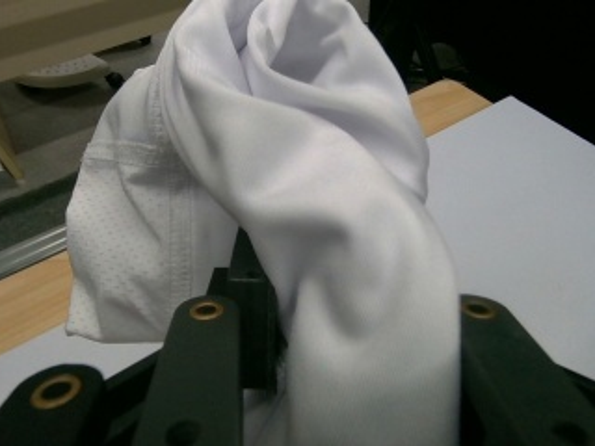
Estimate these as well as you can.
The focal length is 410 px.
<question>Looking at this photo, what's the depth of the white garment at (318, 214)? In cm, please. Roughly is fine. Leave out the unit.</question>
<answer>7</answer>
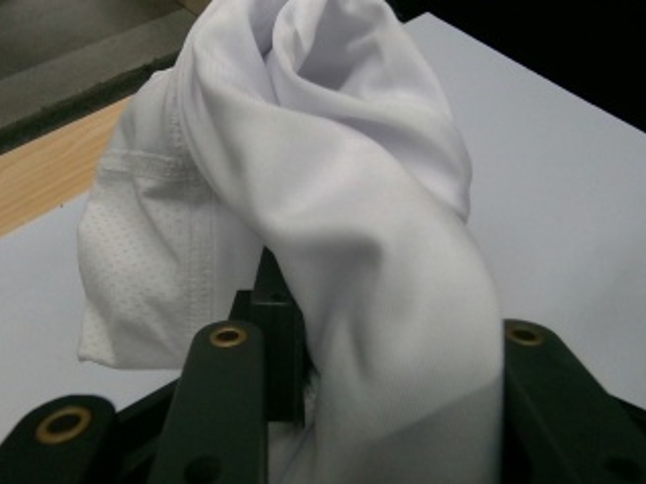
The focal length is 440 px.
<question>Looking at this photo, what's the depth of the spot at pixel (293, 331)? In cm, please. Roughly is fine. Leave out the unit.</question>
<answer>8</answer>
